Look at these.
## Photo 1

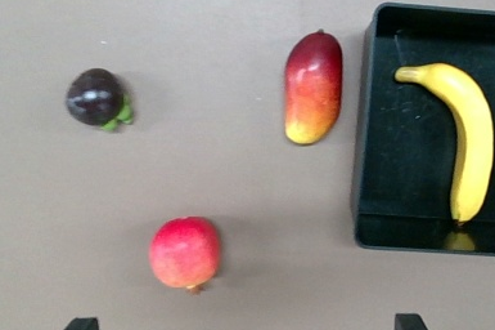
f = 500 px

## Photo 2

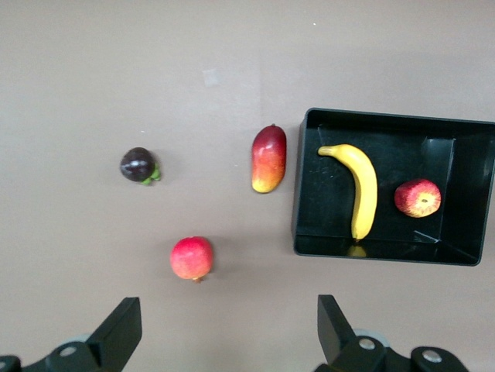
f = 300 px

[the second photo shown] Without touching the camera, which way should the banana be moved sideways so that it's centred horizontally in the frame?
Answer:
left
